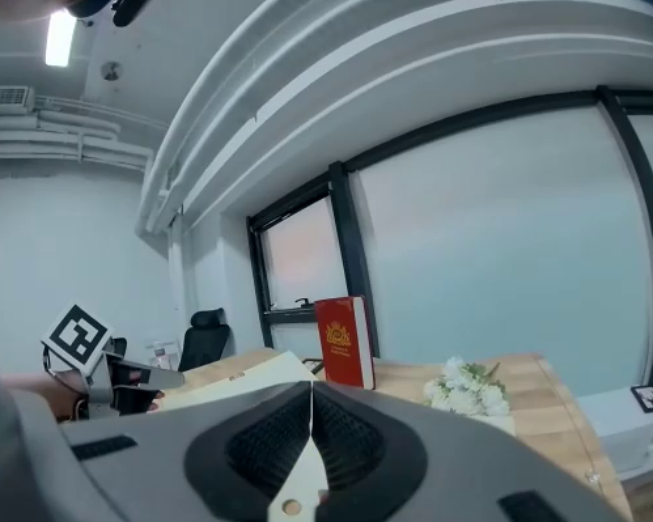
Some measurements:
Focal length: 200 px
I'd like the distance from the camera to pixel (275, 279). Approximately 1.56 m.
distance camera pixel (263, 267) Approximately 1.62 m.
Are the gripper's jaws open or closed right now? Closed, or very nearly so
Depth reading at the point at pixel (268, 373)? Approximately 0.38 m.
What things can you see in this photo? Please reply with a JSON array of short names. ["gripper", "red book-like object with gold emblem", "white flowers", "wooden table", "black office chair", "black-and-white square marker", "window", "ceiling pipes", "ceiling light"]
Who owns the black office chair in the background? The photo can't tell me who owns the chair.
